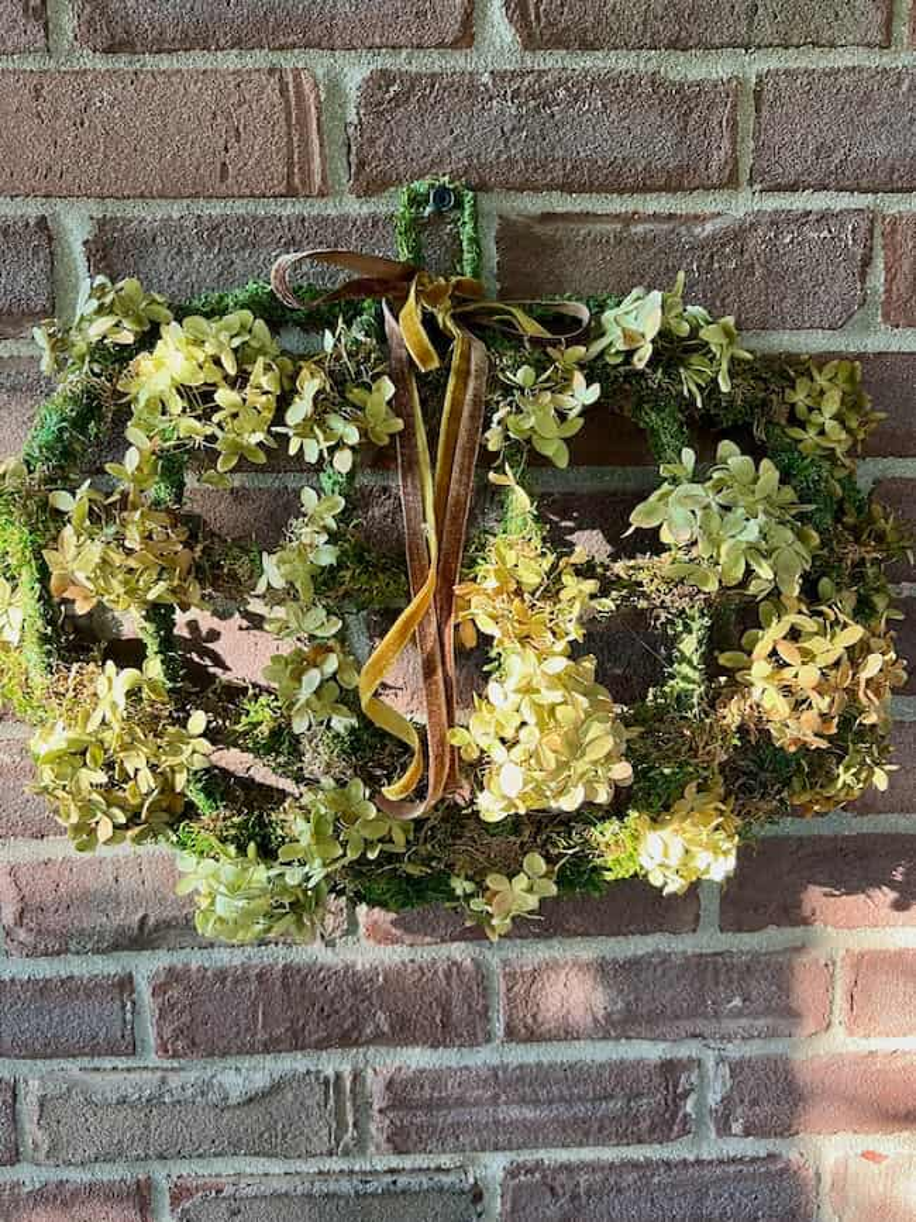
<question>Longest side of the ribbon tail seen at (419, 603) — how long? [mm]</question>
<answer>Approx. 253 mm.</answer>
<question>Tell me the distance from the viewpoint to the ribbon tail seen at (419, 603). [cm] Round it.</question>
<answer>Approx. 76 cm.</answer>
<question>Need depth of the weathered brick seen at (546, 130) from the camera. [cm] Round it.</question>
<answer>Approx. 82 cm.</answer>
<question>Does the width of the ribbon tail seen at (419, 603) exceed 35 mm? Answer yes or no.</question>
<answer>No.</answer>
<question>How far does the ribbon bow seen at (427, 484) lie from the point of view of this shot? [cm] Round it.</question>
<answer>Approx. 78 cm.</answer>
